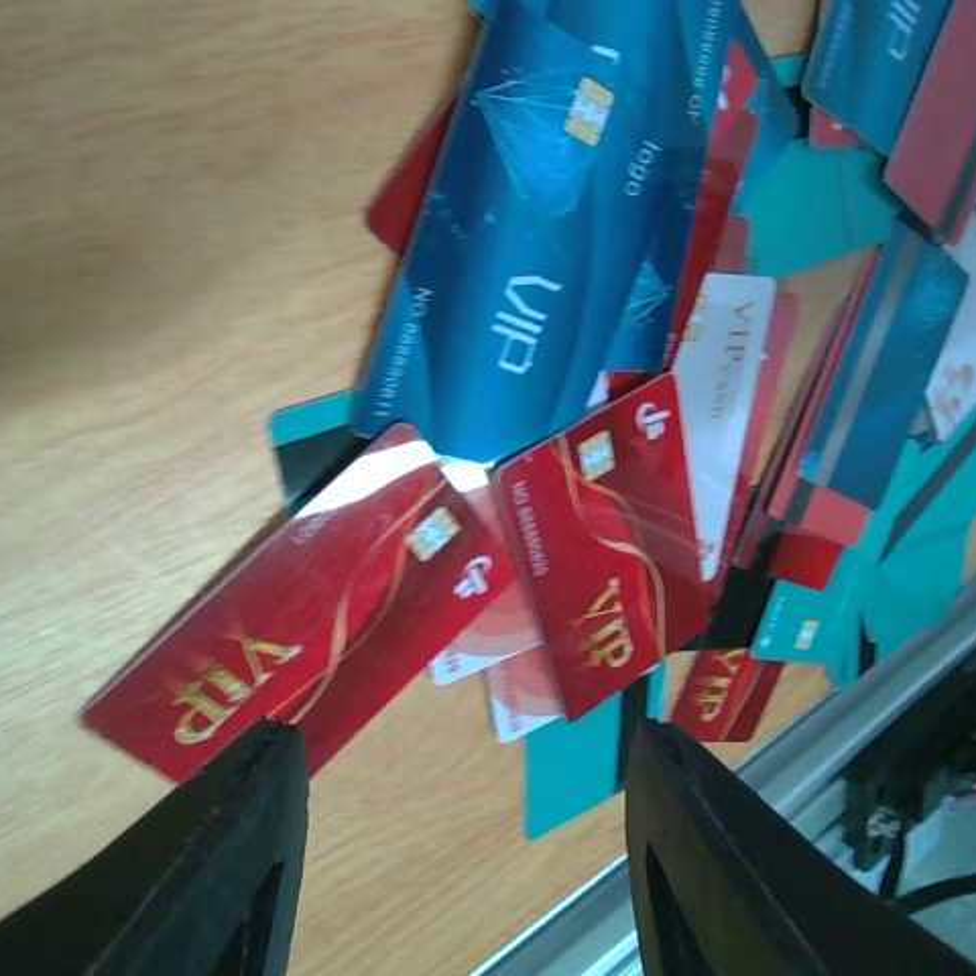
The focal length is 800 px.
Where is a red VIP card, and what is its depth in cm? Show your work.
Position in the image: (326, 621)
Opposite edges: (163, 771), (458, 497)
Apparent size = sqrt((458 - 163)^2 + (771 - 497)^2) = 403 px
Real size: about 8.3 cm
Distance from the camera = focal length * real size / apparent size = 800 * 8.3 / 403 = 16.5 cm
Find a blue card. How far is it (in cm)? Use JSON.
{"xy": [871, 49], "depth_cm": 20.1}
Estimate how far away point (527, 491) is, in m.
0.182
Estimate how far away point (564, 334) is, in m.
0.173
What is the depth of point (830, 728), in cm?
32.4
